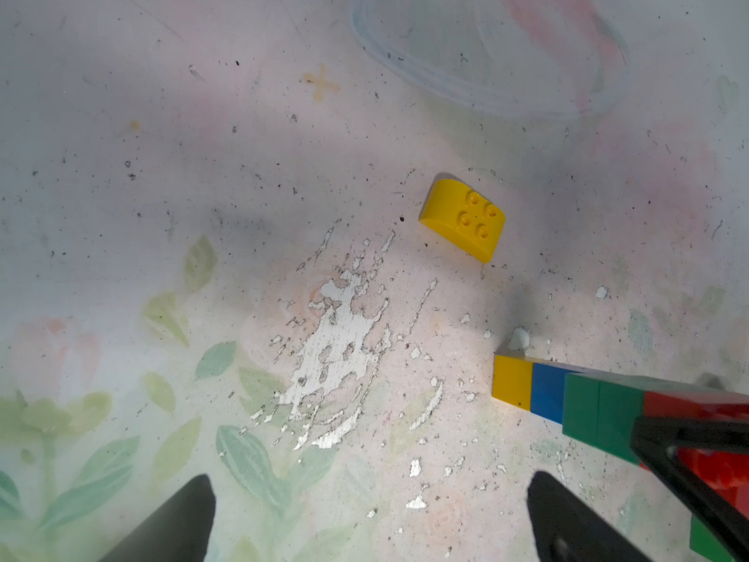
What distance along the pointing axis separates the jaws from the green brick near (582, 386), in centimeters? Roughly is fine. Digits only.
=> 7
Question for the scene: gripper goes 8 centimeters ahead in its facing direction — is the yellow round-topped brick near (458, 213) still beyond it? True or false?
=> true
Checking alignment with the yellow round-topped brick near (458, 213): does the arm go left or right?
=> right
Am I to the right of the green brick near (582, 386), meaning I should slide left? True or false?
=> false
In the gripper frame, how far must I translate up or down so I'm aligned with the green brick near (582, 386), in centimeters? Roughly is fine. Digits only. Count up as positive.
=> -3
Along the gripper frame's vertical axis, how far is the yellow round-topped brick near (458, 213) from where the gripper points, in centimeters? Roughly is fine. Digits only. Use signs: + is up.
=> 4
